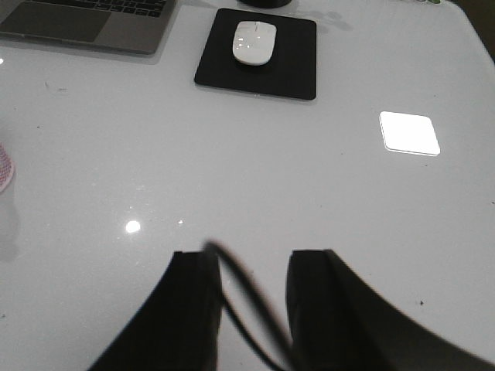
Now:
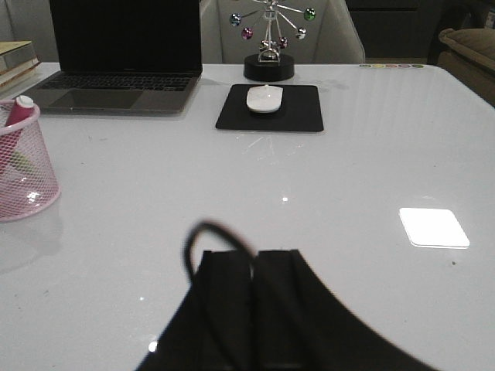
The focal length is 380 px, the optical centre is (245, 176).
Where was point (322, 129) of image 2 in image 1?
[314, 96]
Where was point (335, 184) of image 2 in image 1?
[318, 181]
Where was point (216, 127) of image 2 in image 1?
[195, 80]
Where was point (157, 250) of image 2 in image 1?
[122, 264]
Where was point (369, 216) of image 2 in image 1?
[348, 229]
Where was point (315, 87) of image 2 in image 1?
[314, 24]
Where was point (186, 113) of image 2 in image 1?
[161, 52]
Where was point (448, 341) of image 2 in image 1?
out of view
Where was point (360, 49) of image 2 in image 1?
out of view
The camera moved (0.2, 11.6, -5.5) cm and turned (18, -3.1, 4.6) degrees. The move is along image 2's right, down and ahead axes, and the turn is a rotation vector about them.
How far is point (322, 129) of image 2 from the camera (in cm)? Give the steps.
In image 1: (314, 96)
Lens distortion: small
Without the rotation = (314, 96) rotated by (-18, 3.1, -4.6) degrees = (332, 210)
Disparity in y = 210 - 129 = 81 px
Pixels from centre = 210 - 176 = 34 px
Depth = (focal length * move down - pixels from centre * move ahead) / disparity = (380 * 11.6 - 34 * (-5.5)) / 81 = (4408 - (-187)) / 81 = 4595 / 81 = 56.7 cm
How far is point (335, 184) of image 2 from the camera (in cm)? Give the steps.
In image 1: (318, 181)
Lens distortion: small
Without the rotation = (318, 181) rotated by (-18, 3.1, -4.6) degrees = (349, 298)
Disparity in y = 298 - 184 = 114 px
Pixels from centre = 298 - 176 = 122 px
Depth = (focal length * move down - pixels from centre * move ahead) / disparity = (380 * 11.6 - 122 * (-5.5)) / 114 = (4408 - (-671)) / 114 = 5079 / 114 = 44.6 cm
